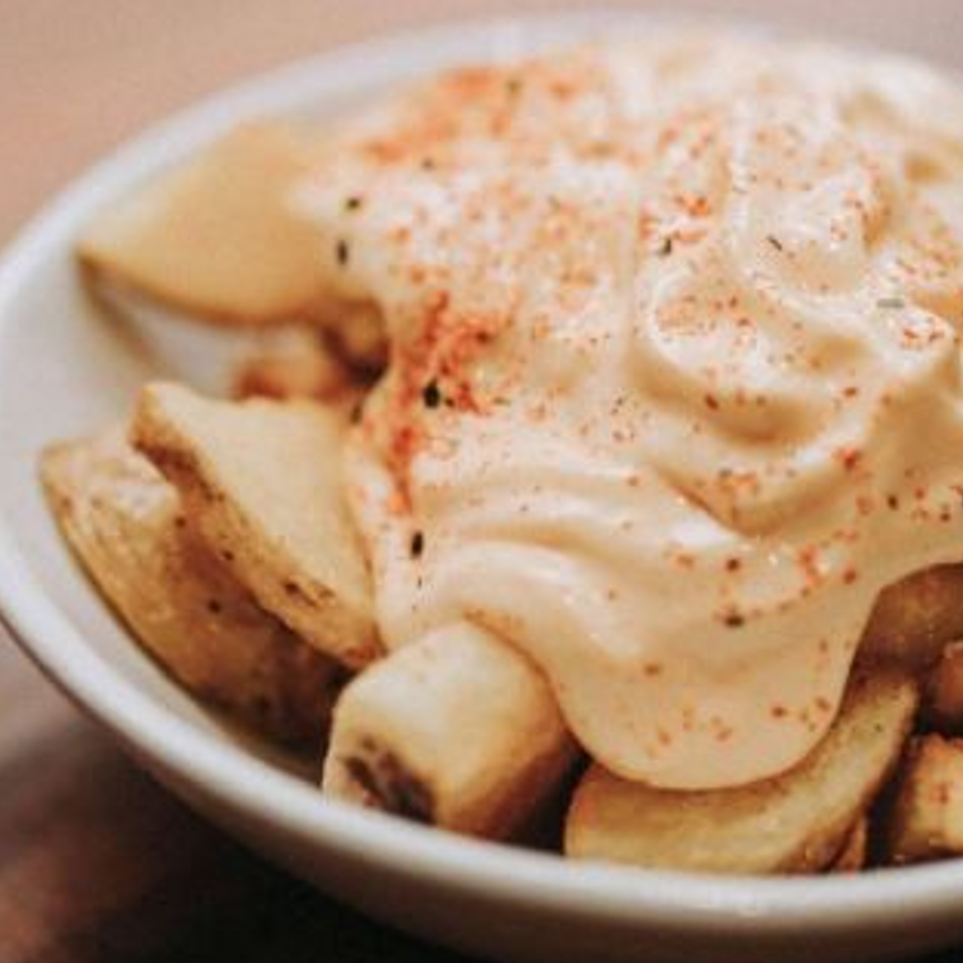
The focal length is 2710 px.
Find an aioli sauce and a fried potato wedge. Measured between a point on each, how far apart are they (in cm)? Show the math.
Aioli sauce: pixel (699, 373), depth: about 28.8 cm
Fried potato wedge: pixel (755, 807), depth: about 27.6 cm
Difference across the image: about 4.5 cm
Depth difference = 28.8 - 27.6 = 1.2 cm
Total distance = sqrt(difference across the image^2 + depth difference^2) = sqrt(4.5^2 + 1.2^2) = 4.7 cm
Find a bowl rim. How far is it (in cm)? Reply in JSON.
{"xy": [518, 863], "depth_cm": 25.6}
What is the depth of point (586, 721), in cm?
27.7
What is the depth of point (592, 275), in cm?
30.5
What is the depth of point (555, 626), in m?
0.277
